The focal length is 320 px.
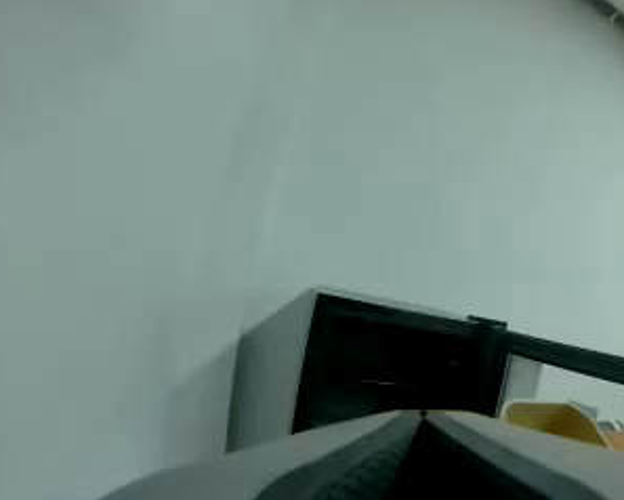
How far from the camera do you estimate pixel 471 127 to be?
0.982m

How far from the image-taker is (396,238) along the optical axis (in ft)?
3.147

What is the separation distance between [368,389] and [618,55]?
206.6cm

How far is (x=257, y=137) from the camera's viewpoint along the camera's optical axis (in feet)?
3.059

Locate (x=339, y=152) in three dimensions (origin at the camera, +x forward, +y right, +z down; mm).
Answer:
(964, 76, -302)

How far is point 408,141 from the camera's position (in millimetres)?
973

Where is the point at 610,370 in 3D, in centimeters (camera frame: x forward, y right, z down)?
(30.6, 41.4, 18.4)

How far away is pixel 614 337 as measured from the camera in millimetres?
950

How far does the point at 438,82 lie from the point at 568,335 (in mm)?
1117

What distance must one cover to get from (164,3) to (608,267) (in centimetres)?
172.7

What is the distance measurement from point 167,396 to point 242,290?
36.3 centimetres

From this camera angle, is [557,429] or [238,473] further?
[557,429]

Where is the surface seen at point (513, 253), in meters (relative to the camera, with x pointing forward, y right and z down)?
(0.965, 0.705, 0.012)

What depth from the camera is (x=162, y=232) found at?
0.776 metres

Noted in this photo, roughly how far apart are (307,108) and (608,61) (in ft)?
5.206

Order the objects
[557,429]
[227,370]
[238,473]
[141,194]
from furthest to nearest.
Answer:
[227,370]
[141,194]
[557,429]
[238,473]

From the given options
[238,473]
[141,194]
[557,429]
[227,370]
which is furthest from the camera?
[227,370]

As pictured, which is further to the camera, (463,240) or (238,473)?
(463,240)

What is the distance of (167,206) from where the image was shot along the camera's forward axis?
77.3cm

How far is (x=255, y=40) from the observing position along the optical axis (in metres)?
0.934

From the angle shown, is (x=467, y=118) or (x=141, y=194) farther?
(x=467, y=118)

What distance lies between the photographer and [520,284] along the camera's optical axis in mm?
962

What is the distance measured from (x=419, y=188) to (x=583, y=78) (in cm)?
107.4
